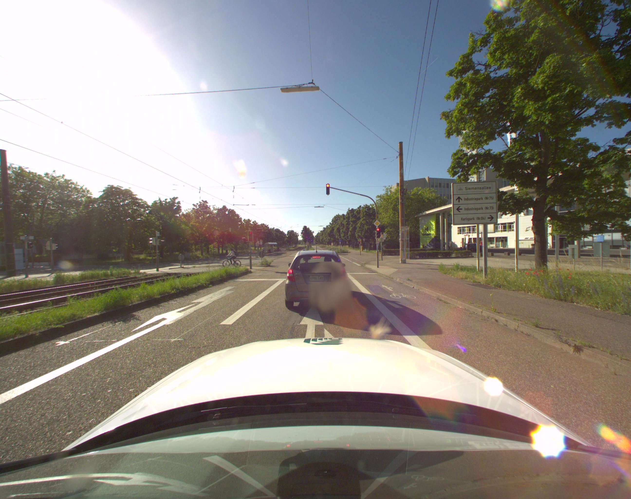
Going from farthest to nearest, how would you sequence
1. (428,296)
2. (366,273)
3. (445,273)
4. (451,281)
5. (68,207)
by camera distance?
1. (68,207)
2. (366,273)
3. (445,273)
4. (451,281)
5. (428,296)

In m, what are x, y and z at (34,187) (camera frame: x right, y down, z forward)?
(-47.45, -9.94, 39.27)

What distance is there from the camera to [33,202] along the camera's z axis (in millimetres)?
39095

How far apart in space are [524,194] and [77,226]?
5288cm

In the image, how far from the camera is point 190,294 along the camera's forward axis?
838 centimetres

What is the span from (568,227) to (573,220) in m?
1.45

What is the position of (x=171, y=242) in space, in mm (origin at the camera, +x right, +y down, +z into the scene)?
(-27714, -1073, 43989)

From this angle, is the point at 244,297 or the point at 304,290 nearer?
the point at 304,290

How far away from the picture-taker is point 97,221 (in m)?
35.3

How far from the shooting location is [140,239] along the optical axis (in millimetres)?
38262

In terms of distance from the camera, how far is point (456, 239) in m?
78.7

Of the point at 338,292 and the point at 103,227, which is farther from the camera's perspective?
the point at 103,227

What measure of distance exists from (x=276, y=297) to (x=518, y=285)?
26.4 feet

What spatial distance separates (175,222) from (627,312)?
55435 mm

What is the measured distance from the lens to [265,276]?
13.5 metres

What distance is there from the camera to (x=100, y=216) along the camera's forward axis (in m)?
35.5

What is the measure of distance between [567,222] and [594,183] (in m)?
2.05

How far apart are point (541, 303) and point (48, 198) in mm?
64134

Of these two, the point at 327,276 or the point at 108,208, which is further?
the point at 108,208

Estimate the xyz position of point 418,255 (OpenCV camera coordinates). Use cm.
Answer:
(1314, 99, 3149)

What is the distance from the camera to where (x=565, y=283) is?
20.9 feet

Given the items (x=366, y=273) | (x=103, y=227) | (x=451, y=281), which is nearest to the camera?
(x=451, y=281)

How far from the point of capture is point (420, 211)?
54.8 metres
